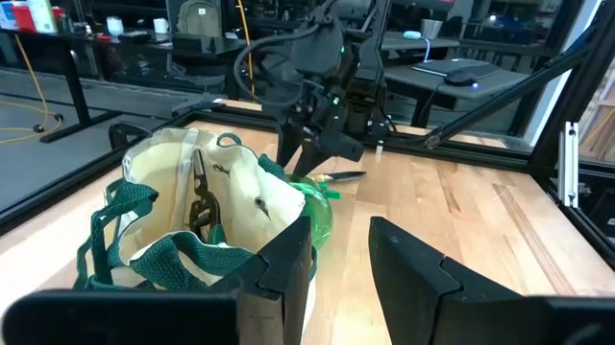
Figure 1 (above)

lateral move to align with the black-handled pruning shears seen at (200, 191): 0.12 m to the left
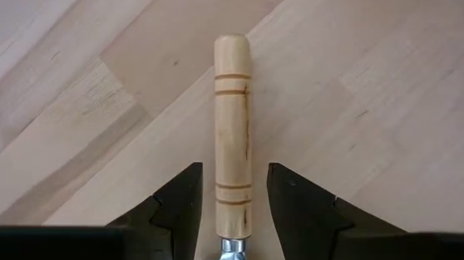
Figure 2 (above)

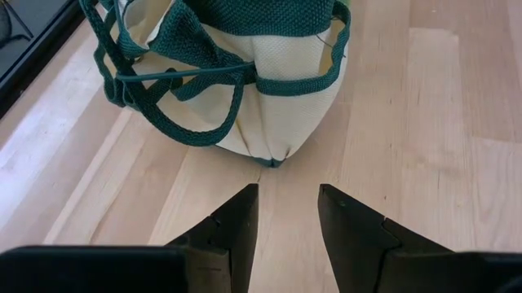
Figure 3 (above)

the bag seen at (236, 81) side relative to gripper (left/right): Left
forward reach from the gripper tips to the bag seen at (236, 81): 0.04 m
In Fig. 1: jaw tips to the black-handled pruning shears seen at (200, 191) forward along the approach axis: 0.18 m
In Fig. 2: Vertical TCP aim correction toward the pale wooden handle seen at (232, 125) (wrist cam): Up
